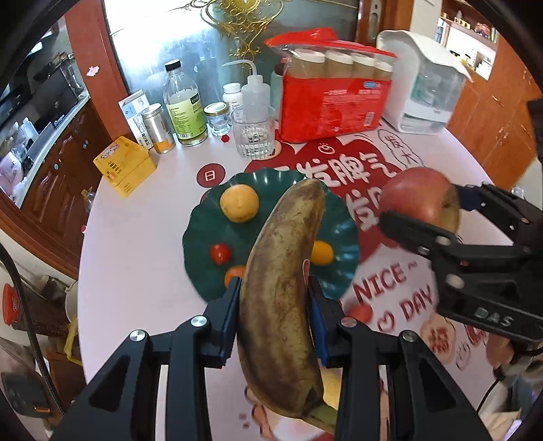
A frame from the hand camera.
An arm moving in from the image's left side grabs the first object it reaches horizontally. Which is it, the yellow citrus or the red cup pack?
The yellow citrus
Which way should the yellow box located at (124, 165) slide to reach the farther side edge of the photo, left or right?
Right
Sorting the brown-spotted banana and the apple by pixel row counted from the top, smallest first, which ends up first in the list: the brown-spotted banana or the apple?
The apple
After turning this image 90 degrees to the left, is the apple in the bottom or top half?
Top
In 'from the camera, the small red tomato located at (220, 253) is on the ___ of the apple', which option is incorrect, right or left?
Right
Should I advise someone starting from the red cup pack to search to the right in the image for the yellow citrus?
No
